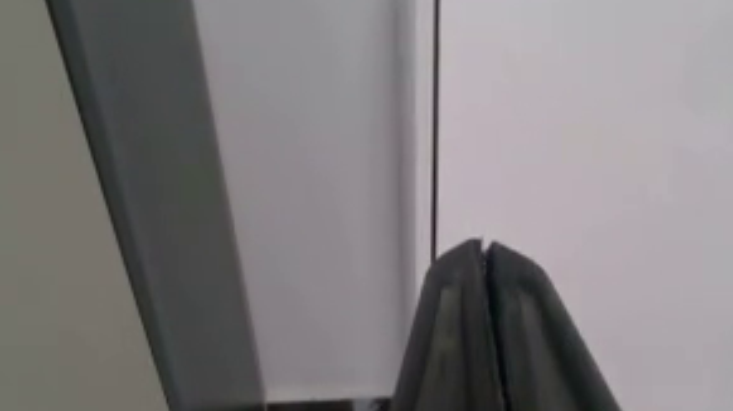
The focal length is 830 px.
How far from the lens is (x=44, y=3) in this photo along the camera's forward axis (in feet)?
1.323

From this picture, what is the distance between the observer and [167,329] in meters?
0.536

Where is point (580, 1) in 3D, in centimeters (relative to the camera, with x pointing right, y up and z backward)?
(10.2, 9.6, -39.7)

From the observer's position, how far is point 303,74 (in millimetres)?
692

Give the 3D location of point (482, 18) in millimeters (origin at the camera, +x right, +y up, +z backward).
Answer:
(56, 88, -402)

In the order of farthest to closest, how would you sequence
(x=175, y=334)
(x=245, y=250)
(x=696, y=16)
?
(x=245, y=250) → (x=175, y=334) → (x=696, y=16)

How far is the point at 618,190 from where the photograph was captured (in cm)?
46.1

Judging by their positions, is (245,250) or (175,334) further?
(245,250)

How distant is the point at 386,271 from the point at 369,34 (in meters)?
0.247

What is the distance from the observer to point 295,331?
2.817 feet

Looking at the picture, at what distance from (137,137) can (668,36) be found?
301mm

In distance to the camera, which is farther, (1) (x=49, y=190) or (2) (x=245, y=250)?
(2) (x=245, y=250)

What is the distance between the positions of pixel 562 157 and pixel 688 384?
0.735ft

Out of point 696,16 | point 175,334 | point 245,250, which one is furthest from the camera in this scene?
point 245,250

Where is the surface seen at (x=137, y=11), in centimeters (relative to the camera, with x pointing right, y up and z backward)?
(-13.4, 11.2, -51.0)

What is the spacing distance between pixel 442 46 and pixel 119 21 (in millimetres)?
186

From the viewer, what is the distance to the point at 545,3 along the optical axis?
39.7 cm

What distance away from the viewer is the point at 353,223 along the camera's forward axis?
2.556ft

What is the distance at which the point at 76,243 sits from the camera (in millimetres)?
480

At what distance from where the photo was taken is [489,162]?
17.66 inches

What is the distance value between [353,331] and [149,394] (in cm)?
33.4

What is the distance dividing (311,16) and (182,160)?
6.18 inches

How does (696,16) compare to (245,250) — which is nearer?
(696,16)
